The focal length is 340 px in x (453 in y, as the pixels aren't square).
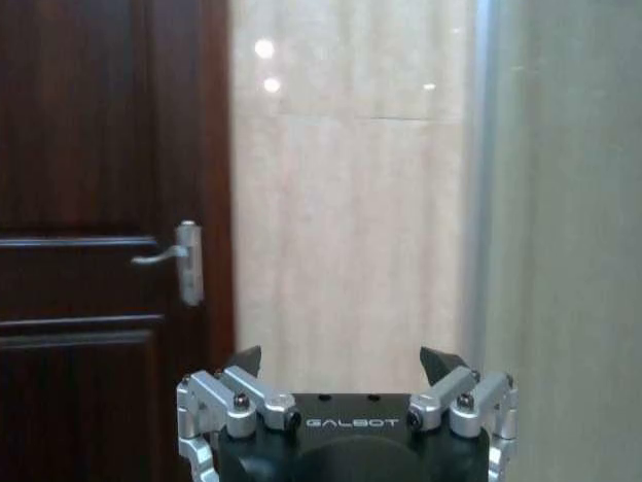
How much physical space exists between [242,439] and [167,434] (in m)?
0.823

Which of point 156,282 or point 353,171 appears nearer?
point 353,171

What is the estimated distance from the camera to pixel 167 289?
774 mm

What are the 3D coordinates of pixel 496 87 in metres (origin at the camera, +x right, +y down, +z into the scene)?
(0.363, -0.238, 0.687)

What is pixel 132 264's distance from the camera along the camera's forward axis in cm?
76.4

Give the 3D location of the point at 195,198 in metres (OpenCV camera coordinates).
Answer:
(-0.282, -0.073, 0.760)

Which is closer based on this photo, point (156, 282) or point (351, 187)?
point (351, 187)

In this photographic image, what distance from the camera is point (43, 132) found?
72.7cm

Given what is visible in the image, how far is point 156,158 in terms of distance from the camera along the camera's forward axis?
2.450ft

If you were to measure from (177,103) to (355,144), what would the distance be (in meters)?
0.397

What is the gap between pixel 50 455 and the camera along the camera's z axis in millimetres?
792

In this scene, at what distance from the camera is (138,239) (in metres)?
0.760

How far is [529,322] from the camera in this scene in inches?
29.37

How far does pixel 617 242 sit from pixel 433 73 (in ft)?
1.526

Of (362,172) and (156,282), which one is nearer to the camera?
(362,172)

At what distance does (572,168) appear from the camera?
72.0 centimetres

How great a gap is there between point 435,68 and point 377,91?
5.21 inches

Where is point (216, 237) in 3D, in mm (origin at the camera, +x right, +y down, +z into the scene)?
(-205, -6, 661)

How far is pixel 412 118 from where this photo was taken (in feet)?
2.314

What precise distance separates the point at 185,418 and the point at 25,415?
92.5 centimetres

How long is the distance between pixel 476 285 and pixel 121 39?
2.831ft
